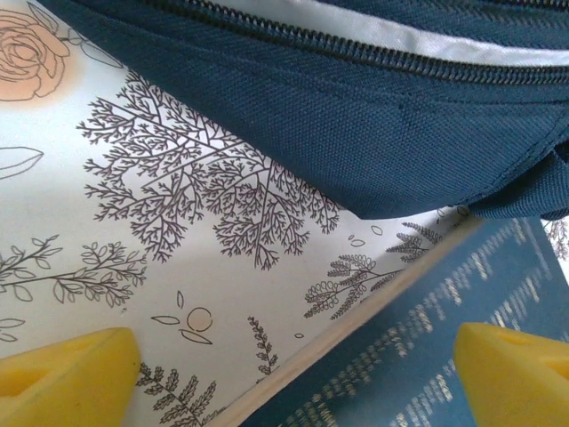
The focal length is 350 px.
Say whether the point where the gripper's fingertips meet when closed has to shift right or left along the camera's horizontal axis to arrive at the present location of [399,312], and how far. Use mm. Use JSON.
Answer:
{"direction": "right", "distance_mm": 36}

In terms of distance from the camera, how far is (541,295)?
0.480 ft

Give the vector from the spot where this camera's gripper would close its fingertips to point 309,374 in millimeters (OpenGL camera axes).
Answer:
(5, -16, -14)

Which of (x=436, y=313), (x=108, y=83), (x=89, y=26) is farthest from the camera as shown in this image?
(x=436, y=313)

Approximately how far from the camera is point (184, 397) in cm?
9.9

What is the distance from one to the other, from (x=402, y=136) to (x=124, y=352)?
0.09 meters

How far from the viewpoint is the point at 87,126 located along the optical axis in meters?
0.10

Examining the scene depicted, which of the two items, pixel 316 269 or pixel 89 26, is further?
pixel 316 269

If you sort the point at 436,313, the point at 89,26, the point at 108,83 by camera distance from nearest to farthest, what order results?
the point at 89,26 → the point at 108,83 → the point at 436,313

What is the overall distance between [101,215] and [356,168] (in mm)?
73

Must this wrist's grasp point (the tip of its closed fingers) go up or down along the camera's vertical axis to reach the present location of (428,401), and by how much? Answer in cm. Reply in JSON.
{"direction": "down", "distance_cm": 3.0}

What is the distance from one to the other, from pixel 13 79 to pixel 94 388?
0.08 metres

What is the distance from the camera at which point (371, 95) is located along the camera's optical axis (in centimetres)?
7.9

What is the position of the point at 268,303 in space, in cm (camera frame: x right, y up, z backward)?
(-0.6, -2.9, -11.3)

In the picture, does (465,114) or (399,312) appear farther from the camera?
(399,312)

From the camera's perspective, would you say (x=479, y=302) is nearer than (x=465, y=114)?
No

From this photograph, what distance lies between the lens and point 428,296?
12.3 centimetres

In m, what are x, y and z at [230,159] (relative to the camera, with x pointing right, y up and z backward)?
(-0.019, 0.018, -0.114)

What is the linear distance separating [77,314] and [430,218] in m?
0.13

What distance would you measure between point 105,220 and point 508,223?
0.499ft

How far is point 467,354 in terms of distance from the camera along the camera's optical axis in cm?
8.7

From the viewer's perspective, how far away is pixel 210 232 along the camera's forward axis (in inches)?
4.27

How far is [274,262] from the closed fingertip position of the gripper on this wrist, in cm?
2.9

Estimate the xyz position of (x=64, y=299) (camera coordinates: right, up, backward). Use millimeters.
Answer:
(-59, -23, -91)

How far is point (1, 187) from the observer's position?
8.9cm

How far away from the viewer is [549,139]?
0.308 feet

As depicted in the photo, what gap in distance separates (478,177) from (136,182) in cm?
10.1
